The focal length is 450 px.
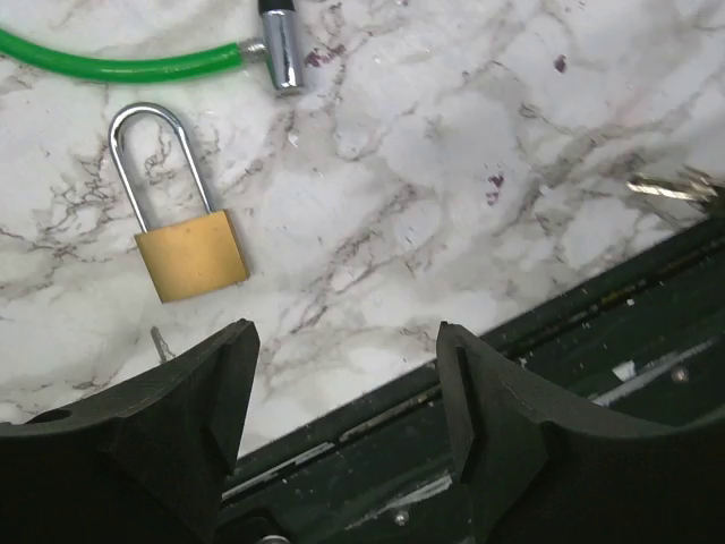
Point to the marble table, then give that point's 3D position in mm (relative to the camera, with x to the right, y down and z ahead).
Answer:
[454,170], at (57, -68, 284)

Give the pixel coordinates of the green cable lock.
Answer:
(113,65)

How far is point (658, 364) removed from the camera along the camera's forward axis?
0.335 metres

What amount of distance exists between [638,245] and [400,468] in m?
0.237

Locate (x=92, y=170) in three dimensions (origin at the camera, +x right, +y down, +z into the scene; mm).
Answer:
(-164, -64, 263)

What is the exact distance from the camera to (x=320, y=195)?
0.918ft

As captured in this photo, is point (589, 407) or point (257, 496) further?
point (257, 496)

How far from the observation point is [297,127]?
10.56 inches

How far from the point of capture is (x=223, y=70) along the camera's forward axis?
0.256m

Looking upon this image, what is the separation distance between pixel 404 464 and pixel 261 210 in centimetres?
21.6

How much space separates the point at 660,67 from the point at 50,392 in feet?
1.487

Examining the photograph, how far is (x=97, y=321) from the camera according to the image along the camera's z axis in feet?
0.942

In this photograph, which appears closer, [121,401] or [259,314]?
[121,401]

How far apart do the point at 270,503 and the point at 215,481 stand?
0.856ft

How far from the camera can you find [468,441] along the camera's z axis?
0.105m

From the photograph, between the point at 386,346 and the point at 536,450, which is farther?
the point at 386,346

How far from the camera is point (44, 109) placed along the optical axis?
9.94 inches

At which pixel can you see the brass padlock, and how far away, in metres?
[193, 257], 0.268 metres

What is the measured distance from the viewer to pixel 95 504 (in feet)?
0.205

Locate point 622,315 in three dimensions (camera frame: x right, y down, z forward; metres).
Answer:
(0.188, 0.028, 0.324)
